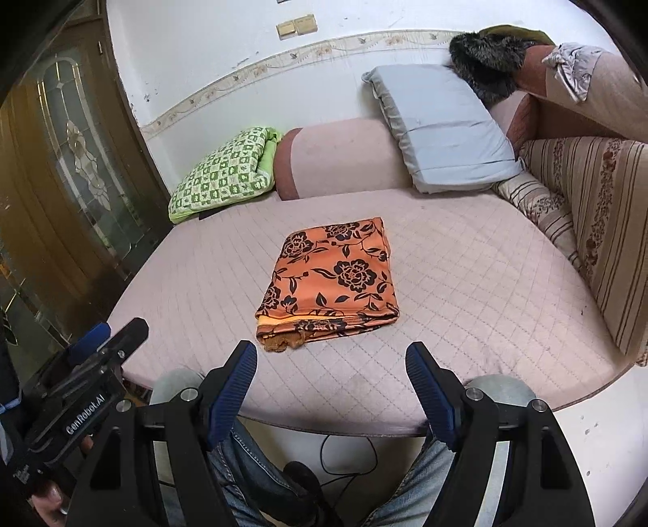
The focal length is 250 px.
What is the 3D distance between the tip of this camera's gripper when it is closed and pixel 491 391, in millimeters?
255

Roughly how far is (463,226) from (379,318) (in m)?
0.36

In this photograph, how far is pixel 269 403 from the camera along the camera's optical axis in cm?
36.9

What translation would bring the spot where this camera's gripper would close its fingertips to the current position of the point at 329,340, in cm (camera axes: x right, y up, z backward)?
(0.7, -7.2, -28.5)

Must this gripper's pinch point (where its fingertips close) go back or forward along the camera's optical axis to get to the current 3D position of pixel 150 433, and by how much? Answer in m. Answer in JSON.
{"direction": "back", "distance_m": 0.066}

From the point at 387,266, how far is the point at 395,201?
1.158 feet

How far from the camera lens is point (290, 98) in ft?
2.97

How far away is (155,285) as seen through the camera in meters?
0.68

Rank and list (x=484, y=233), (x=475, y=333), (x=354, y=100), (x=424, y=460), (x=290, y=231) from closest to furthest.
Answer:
(x=424, y=460), (x=475, y=333), (x=484, y=233), (x=290, y=231), (x=354, y=100)

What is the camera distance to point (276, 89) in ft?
2.87

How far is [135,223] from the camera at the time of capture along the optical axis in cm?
107.3

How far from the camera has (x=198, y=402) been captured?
0.07 m

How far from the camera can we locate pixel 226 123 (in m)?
1.01

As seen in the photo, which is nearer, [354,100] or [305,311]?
[305,311]

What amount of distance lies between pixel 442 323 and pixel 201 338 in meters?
0.48

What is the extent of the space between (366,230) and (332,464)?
2.087ft

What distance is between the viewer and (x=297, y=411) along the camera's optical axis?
1.157ft

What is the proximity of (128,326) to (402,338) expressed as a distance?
14.64 inches

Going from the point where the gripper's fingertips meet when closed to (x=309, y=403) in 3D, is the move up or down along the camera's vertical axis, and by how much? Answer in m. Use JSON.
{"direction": "down", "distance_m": 0.162}

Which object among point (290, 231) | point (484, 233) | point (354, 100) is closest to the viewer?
point (484, 233)

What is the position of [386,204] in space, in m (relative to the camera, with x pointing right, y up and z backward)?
(0.186, 0.214, -0.710)

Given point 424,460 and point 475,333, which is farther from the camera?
point 475,333

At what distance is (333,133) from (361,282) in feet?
2.11

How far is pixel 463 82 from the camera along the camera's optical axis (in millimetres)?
614

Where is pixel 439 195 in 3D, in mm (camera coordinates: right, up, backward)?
(350, 247, -679)

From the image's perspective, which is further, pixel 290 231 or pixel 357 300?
pixel 290 231

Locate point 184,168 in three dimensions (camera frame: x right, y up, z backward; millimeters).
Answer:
(-848, 647, -1233)
